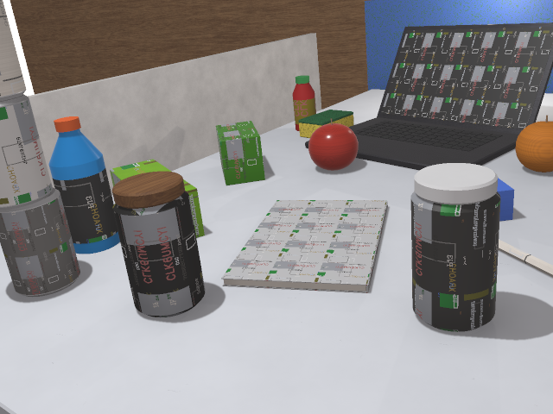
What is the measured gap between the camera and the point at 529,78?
3.276 feet

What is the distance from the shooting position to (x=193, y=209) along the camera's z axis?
0.725 meters

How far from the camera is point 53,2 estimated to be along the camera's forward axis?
4.869 meters

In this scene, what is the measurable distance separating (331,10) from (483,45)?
108.12 inches

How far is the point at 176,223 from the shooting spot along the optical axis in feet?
1.741

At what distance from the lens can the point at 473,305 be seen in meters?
0.474

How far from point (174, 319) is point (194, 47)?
400.6 cm

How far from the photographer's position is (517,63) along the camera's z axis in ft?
3.348

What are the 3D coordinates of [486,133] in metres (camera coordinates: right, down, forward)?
(0.383, -0.134, 1.014)

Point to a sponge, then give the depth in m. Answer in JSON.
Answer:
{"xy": [323, 118], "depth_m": 1.153}

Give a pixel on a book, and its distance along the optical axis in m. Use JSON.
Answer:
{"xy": [312, 247], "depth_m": 0.655}

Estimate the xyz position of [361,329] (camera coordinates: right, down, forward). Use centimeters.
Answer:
(7.8, 11.2, 50.9)

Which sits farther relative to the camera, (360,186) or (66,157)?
(360,186)

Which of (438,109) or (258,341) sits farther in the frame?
(438,109)

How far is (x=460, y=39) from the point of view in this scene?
1.114m

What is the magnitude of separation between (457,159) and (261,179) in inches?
12.57

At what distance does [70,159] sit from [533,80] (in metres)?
0.792

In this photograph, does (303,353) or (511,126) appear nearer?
(303,353)

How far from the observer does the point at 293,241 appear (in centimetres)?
67.4
